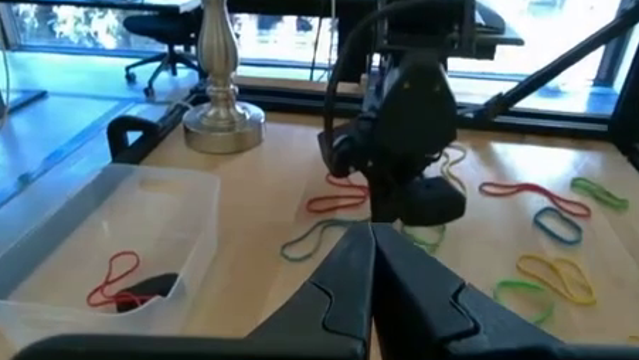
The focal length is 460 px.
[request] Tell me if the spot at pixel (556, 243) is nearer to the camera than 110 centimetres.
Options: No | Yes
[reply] Yes
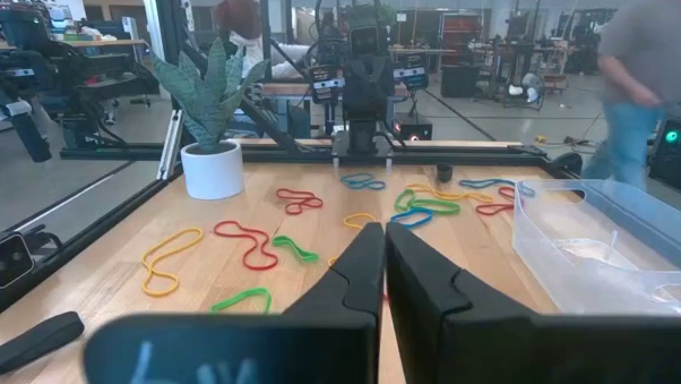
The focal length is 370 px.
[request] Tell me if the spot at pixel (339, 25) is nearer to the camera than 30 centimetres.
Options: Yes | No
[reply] No
